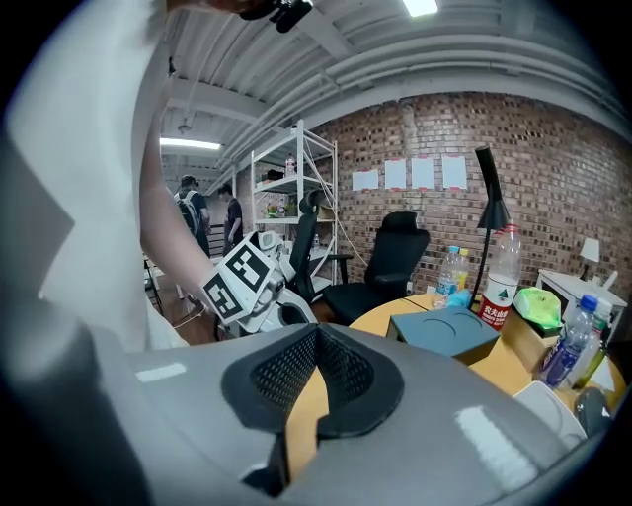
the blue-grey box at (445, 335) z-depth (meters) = 0.22
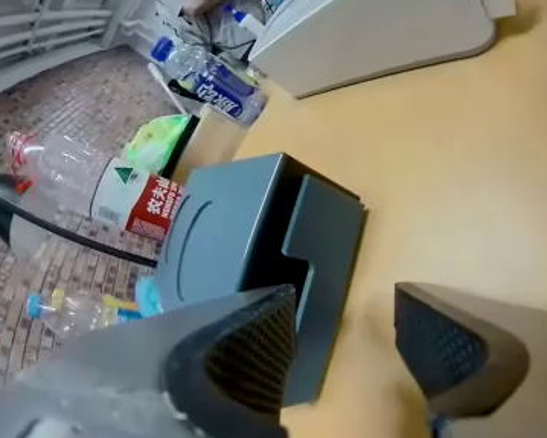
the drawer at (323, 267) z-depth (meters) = 0.13
